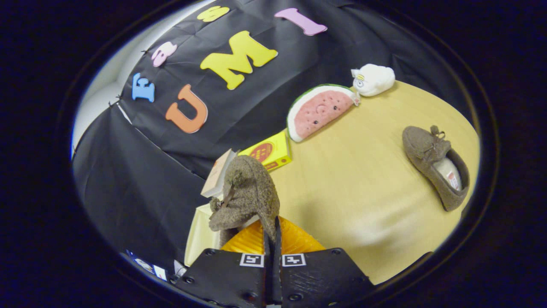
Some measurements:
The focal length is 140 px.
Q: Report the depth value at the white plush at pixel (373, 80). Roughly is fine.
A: 33 cm
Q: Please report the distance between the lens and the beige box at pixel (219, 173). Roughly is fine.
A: 58 cm
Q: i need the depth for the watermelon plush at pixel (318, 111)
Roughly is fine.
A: 45 cm
